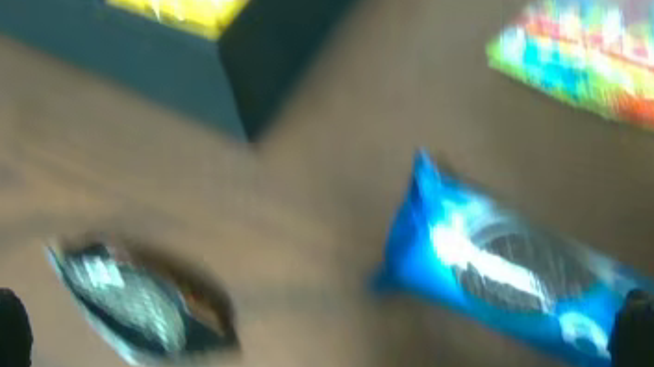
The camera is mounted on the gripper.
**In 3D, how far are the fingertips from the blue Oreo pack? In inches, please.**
4.8 inches

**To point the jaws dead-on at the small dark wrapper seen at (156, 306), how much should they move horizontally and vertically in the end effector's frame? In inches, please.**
2.4 inches left, 3.3 inches down

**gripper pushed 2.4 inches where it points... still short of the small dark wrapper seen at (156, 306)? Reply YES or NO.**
YES

